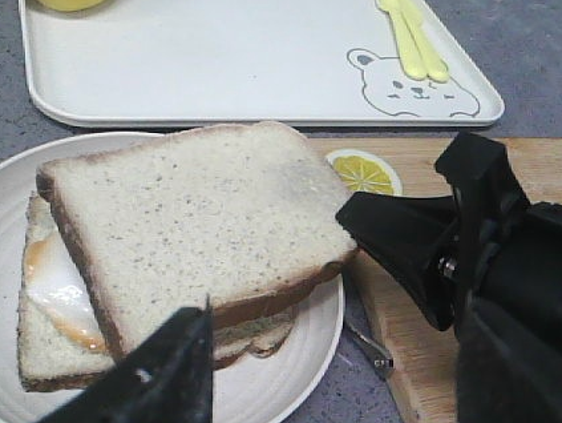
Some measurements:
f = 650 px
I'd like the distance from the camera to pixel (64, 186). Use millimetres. 313
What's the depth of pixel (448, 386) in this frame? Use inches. 13.2
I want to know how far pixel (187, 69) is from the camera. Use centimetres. 48.7
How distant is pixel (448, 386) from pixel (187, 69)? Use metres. 0.292
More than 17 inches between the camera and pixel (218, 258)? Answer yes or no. No
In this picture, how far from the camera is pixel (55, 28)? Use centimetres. 47.9
